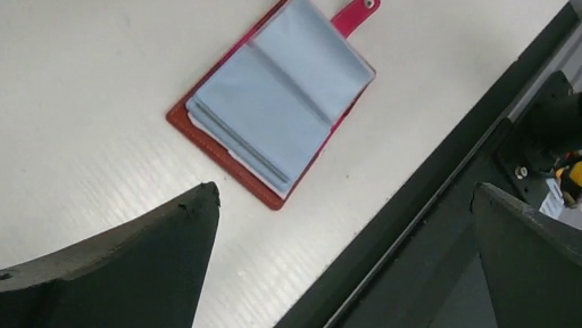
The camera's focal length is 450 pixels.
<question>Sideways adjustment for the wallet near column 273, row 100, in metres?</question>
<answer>The lateral shift required before the jaws line up with the wallet near column 273, row 100 is 0.054 m to the left.</answer>
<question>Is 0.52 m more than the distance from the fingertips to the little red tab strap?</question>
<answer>Yes.</answer>
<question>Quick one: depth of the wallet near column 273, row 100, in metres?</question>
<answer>The wallet near column 273, row 100 appears at a camera distance of 0.332 m.</answer>
